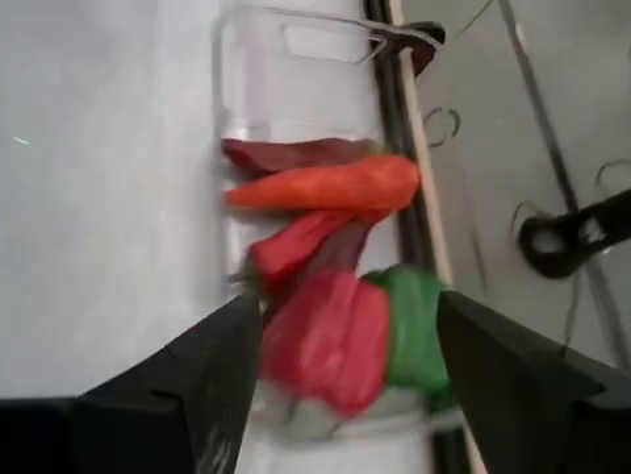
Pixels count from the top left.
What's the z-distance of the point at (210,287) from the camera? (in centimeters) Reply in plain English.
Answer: Looking through the camera, the point at (210,287) is about 30.4 cm away.
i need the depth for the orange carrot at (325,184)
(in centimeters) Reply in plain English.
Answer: From the lens, the orange carrot at (325,184) is about 31.2 cm away.
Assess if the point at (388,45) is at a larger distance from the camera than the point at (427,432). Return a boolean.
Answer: True
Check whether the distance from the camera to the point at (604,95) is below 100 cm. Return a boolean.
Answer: False
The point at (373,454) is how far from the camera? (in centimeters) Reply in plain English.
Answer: Seen from the camera, the point at (373,454) lies at a depth of 29.9 cm.
